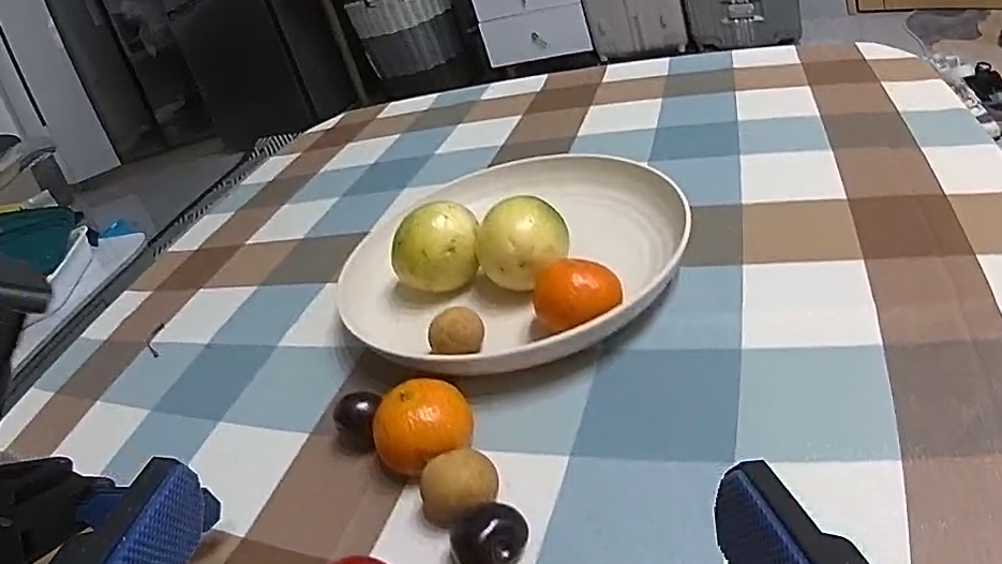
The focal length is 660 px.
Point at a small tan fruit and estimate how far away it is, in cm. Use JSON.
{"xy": [461, 477], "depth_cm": 23.0}
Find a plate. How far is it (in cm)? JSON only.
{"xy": [628, 217], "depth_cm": 37.7}
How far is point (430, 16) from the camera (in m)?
2.008
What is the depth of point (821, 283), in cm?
28.5
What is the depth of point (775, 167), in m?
0.385
